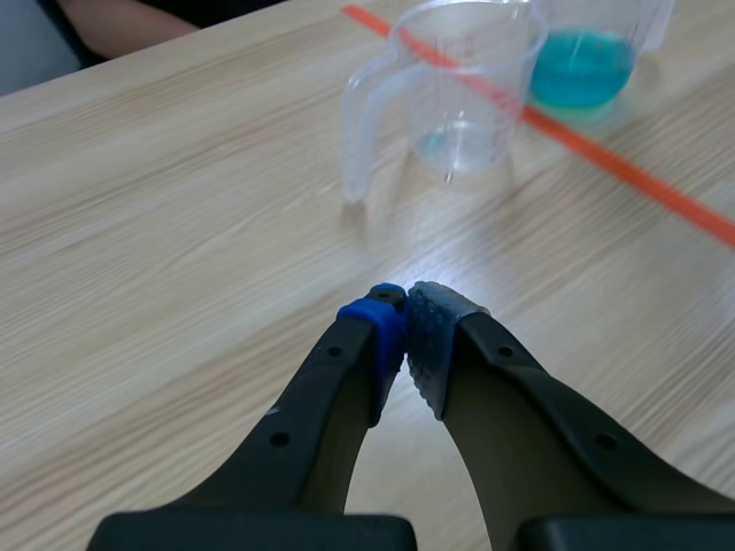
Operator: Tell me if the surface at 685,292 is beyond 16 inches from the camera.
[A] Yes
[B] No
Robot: B
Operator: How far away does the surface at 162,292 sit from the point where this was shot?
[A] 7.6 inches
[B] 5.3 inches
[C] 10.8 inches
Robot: C
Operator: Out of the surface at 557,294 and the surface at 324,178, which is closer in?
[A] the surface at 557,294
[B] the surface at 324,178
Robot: A
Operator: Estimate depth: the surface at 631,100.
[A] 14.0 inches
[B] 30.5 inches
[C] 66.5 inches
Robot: A
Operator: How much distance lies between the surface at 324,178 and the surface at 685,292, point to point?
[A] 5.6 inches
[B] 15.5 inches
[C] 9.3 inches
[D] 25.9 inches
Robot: C
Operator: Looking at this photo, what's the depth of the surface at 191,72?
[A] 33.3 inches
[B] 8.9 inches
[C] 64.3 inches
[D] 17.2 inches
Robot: D
